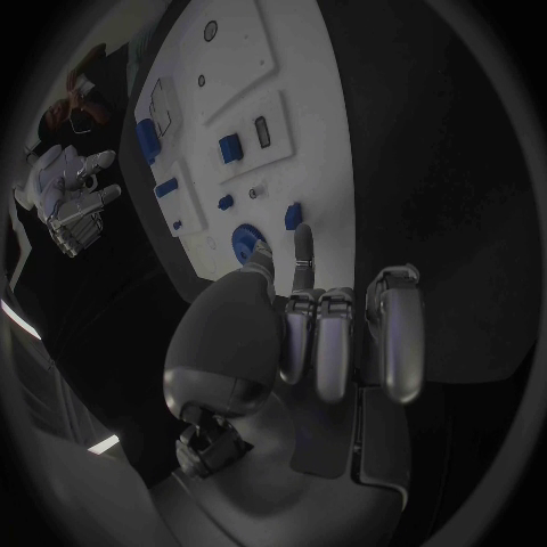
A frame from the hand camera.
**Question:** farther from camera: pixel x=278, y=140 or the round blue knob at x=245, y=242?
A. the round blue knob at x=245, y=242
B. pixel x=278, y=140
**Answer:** A. the round blue knob at x=245, y=242

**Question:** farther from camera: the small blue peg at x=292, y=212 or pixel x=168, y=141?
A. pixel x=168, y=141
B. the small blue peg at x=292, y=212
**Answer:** A. pixel x=168, y=141

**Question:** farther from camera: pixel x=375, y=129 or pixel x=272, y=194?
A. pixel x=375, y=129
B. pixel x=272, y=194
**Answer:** B. pixel x=272, y=194

